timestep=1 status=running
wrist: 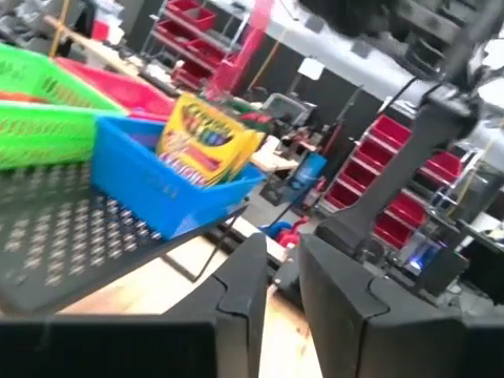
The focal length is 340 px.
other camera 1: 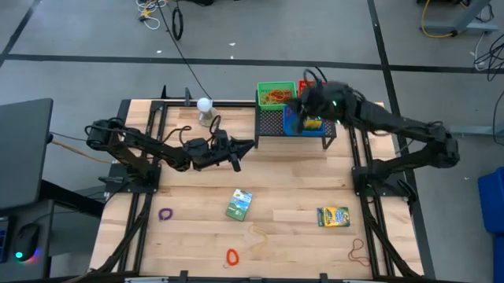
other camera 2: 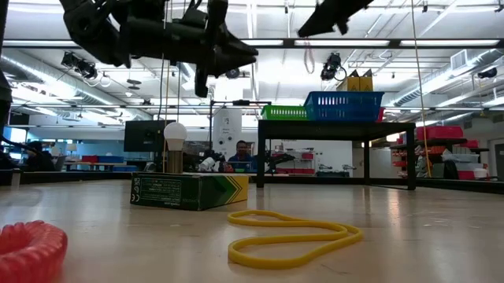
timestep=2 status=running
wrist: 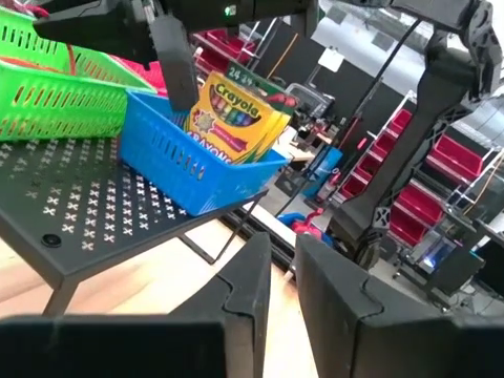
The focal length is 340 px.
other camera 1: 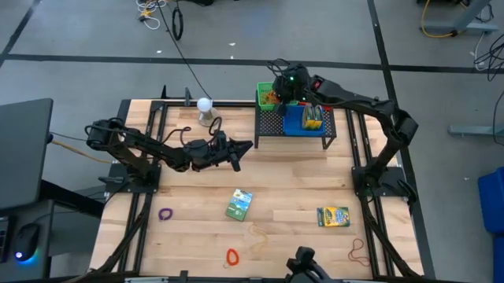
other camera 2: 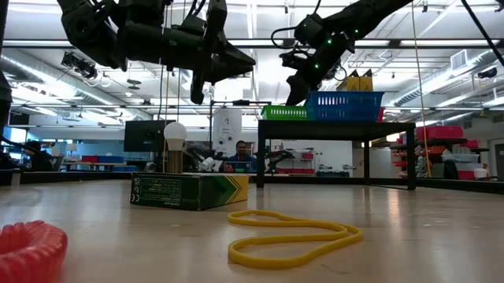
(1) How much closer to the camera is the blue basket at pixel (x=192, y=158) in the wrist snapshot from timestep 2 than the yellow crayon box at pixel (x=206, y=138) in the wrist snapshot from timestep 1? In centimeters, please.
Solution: 6.5 centimetres
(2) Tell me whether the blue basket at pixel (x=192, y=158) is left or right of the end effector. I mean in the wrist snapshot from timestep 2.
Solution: Left
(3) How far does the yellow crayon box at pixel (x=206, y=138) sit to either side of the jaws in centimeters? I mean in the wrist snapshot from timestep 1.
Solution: 5.4 centimetres to the left
